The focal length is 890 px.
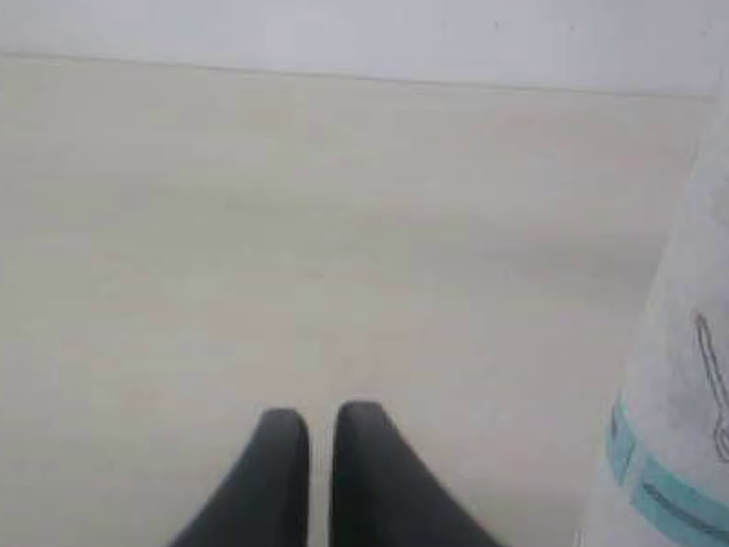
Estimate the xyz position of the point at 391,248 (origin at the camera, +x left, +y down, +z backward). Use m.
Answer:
(-0.015, -0.014, -0.486)

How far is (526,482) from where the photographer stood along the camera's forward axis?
13.95 inches

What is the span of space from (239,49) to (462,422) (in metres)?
0.390

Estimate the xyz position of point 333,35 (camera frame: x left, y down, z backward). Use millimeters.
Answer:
(23, -174, -655)

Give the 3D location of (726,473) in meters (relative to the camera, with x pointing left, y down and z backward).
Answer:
(-0.093, 0.052, -0.238)

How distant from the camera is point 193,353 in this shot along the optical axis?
0.404m

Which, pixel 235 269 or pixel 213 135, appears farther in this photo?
pixel 213 135

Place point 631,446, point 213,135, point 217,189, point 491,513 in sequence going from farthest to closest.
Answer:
point 213,135
point 217,189
point 491,513
point 631,446

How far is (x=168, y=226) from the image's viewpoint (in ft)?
1.611

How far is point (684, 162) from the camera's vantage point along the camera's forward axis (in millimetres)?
591

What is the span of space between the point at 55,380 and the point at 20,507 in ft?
0.229

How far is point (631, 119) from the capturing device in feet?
2.109

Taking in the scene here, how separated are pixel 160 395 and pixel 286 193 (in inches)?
7.24

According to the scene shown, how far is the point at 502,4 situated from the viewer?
2.096 feet

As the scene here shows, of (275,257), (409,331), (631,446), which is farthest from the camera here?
(275,257)

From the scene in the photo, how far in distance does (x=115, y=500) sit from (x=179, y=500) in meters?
0.024

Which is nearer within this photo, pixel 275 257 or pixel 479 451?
pixel 479 451

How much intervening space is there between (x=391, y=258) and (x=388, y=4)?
24.6 cm

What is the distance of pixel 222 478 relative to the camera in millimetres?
344

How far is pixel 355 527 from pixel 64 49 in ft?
2.128

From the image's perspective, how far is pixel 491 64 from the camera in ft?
2.183

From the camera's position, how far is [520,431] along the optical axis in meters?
0.377
